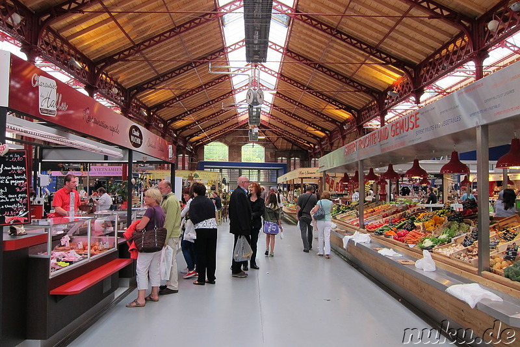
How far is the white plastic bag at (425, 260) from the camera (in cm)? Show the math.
Edge pixels: (425, 249), (425, 271)
Physical size: about 25.3 cm
Size in the image = 271 - 249 = 22 px
Focal length: about 350 px
Depth = focal length * physical size / size in the image = 350 * 25.3 / 22 = 402.5 cm
